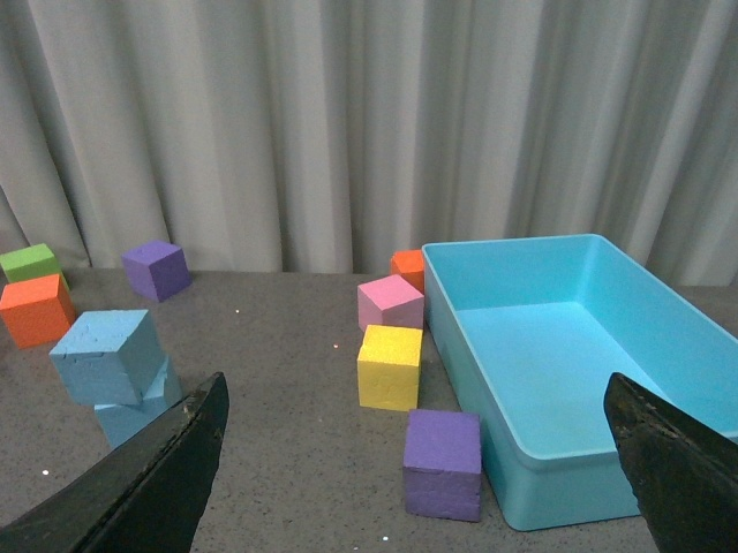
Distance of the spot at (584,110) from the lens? Somewhere near 0.616 m.
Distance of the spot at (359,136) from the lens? Somewhere near 0.652 m.
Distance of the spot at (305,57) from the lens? Somewhere near 0.563 m.
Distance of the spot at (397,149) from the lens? Somewhere near 0.640 m.
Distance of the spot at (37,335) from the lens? Somewhere near 0.552 m.
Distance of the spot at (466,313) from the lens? Somewhere near 0.609 m.
